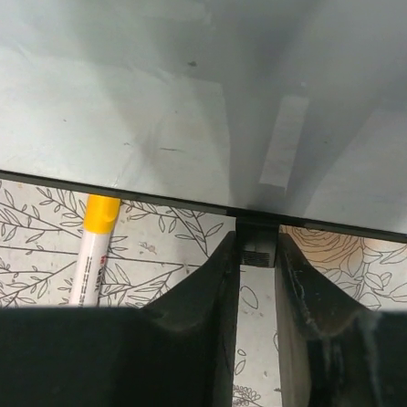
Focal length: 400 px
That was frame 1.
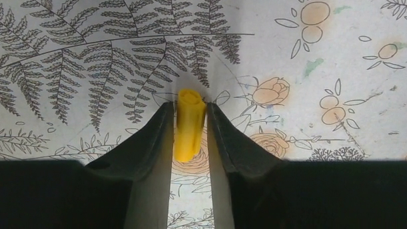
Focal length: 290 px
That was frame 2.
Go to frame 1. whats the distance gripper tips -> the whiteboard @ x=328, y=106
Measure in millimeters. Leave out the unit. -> 85
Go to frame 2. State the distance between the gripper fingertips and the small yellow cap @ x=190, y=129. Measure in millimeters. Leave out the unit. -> 11
